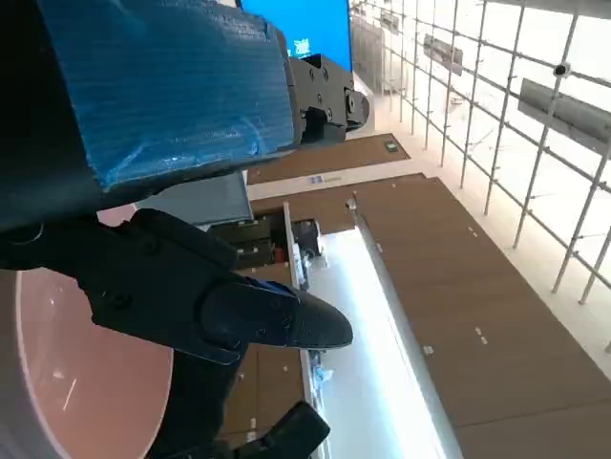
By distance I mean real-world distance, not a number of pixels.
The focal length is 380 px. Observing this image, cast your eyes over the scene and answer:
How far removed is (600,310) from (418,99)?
10.668ft

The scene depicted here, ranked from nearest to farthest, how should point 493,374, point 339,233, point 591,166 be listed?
point 493,374
point 591,166
point 339,233

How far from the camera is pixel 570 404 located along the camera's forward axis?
1912mm

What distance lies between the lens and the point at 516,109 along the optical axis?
3325 mm

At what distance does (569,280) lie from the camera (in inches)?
111.09

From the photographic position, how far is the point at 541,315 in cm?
237.1

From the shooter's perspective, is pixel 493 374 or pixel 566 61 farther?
pixel 566 61

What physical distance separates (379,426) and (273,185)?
2778mm

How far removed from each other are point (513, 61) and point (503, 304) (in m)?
2.162

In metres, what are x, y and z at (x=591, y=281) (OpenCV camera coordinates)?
(2.082, 0.360, 2.686)

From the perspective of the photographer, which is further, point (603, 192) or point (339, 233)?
point (339, 233)

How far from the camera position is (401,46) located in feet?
16.123

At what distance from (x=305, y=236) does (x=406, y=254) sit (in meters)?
0.964

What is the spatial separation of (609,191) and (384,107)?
3.374 meters

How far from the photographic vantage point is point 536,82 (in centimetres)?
307.9

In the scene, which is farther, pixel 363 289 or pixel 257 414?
pixel 363 289

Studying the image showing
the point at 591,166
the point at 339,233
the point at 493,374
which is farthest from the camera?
the point at 339,233

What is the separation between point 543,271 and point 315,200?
216.5cm

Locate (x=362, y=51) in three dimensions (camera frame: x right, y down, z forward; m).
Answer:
(0.838, -2.607, 5.382)

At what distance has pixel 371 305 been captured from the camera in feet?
9.370

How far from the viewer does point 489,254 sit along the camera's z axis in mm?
2862

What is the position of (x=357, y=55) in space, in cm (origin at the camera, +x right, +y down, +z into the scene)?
(78.1, -258.0, 547.2)

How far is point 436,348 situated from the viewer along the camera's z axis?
227.7 centimetres
